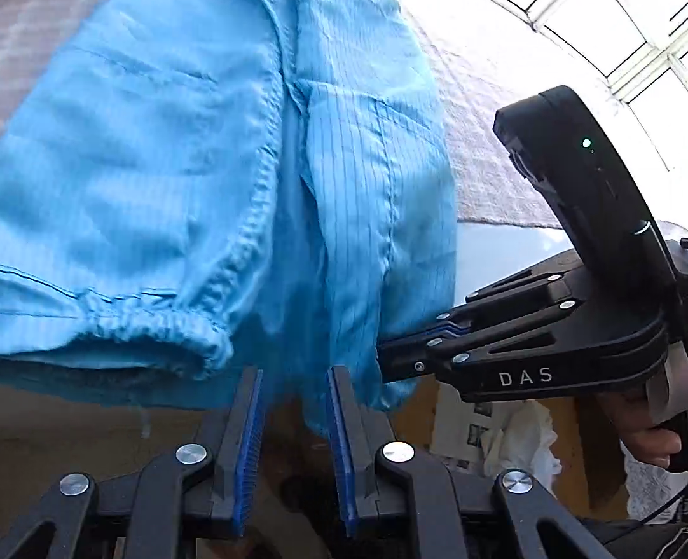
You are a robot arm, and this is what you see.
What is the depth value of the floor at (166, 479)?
6.4 centimetres
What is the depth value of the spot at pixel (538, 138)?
12.3 centimetres
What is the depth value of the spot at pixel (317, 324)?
17.6 centimetres
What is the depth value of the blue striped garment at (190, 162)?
16.7 centimetres
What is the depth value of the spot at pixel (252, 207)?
15.8 centimetres
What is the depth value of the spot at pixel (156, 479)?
6.3 centimetres
